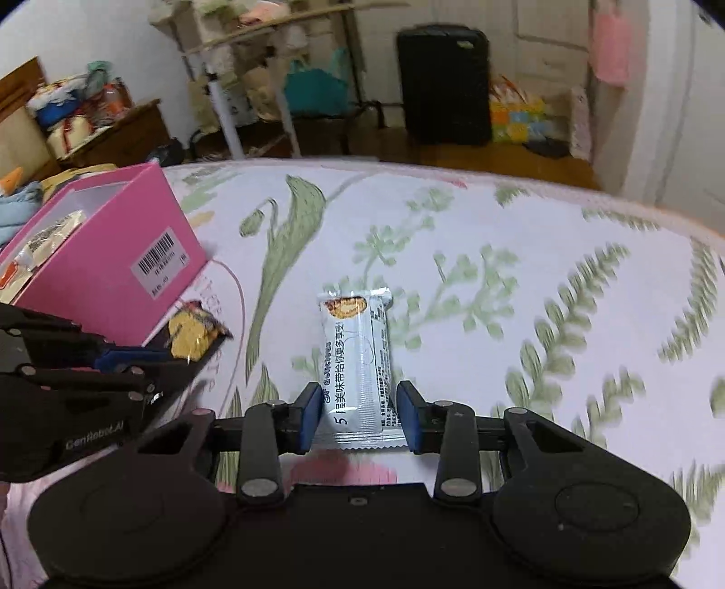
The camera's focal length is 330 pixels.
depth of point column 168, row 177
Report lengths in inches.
about 19.3 in

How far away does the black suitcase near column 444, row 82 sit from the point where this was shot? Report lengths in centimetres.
about 107.4 cm

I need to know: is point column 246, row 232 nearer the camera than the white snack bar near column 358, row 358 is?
nope

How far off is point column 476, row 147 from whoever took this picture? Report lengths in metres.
about 1.267 m

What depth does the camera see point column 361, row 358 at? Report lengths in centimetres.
about 14.8 cm

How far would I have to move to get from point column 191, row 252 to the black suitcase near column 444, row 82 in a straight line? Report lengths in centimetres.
about 128.0 cm

